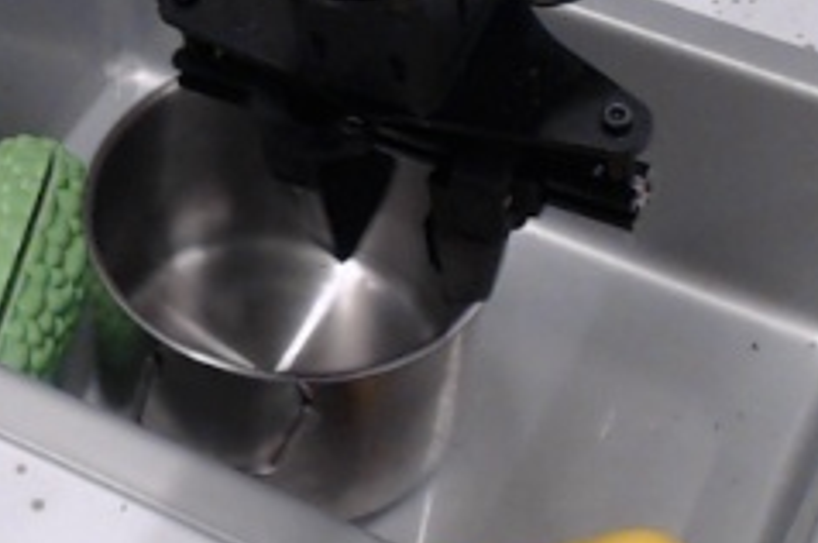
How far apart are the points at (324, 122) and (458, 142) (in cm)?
3.1
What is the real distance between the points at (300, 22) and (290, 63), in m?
0.02
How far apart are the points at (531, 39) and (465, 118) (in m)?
0.02
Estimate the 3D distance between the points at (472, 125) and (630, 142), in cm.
2.9
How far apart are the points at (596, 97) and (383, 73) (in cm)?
4.0
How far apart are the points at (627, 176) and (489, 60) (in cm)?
3.5
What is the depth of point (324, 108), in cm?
42.5
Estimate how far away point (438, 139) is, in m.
0.41
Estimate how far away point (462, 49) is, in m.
0.40
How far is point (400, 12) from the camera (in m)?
0.37
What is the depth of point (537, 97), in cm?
39.4
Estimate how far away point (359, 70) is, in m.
0.39
